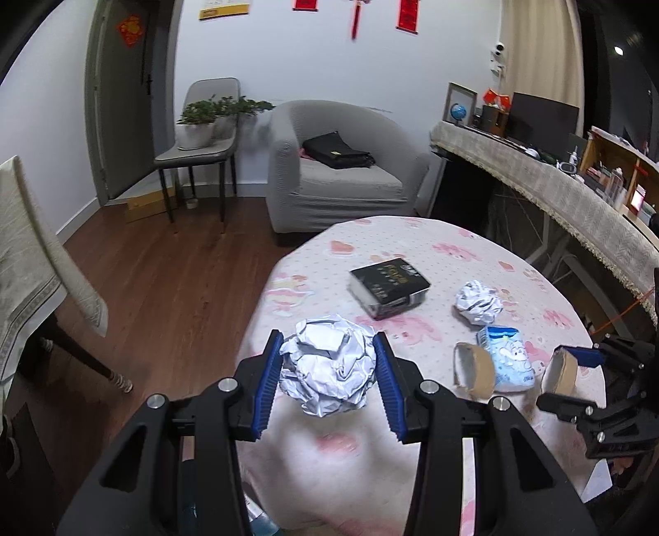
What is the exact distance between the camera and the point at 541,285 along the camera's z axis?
31.7cm

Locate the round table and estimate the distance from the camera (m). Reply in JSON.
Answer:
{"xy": [412, 244], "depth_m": 0.351}

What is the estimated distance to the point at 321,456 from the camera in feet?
0.442

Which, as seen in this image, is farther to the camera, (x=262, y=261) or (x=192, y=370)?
(x=262, y=261)

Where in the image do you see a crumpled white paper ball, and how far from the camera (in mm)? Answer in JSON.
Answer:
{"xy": [329, 375], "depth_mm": 98}

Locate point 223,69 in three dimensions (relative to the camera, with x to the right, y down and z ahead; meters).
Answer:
(-0.616, -1.202, 1.033)

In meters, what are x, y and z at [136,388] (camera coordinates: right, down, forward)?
(-0.598, 0.360, 0.560)

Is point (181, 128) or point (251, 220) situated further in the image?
point (251, 220)

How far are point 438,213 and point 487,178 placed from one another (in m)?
0.441

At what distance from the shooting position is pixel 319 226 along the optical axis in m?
1.110

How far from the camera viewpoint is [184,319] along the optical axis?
0.798 m

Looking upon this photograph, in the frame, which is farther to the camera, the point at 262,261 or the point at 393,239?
the point at 262,261

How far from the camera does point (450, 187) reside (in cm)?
138.9

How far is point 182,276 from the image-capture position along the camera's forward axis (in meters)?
0.965

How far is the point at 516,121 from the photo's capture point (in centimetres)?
109.1

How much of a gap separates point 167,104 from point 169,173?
52.3cm

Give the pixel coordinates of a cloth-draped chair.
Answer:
(37,255)

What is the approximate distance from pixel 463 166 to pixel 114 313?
1972 millimetres

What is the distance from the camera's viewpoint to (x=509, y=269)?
337mm

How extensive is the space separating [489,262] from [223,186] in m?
1.166

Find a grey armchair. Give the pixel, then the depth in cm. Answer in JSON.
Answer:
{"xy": [350, 182], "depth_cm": 99.9}
